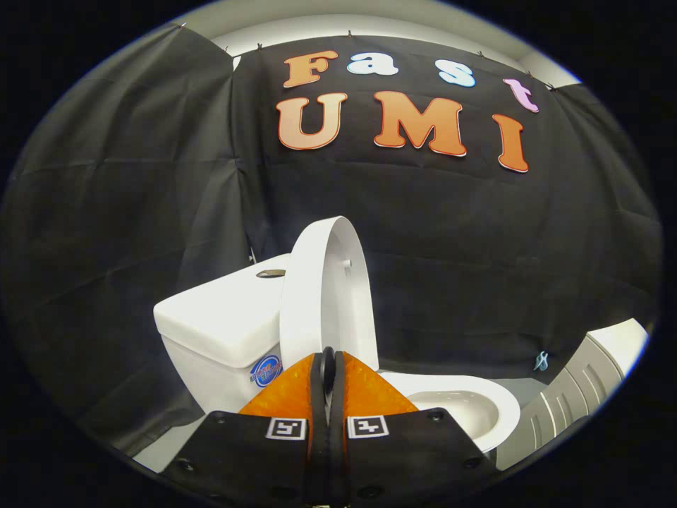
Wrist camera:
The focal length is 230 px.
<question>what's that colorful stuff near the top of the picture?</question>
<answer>Cut-out letters spelling "Fast UMI".</answer>
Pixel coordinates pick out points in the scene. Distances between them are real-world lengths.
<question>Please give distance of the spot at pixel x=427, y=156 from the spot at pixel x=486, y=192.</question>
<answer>0.306 m</answer>
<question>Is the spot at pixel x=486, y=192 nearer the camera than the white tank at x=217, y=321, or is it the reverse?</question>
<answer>the white tank at x=217, y=321</answer>
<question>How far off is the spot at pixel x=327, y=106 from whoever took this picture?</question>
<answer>0.852 m</answer>
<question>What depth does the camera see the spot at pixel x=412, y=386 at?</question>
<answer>0.440 m</answer>
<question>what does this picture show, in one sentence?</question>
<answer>A gripper with orange and black fingers facing a white toilet with its lid raised, with black fabric hung behind it.</answer>
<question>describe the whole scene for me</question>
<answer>A fisheye view shows a white toilet with its lid up, in front of black fabric hung as a backdrop. Colorful letters on the fabric spell "Fast UMI", and a ridged white object sits at the right edge. The gripper's orange and black fingers with square markers are at the bottom center.</answer>
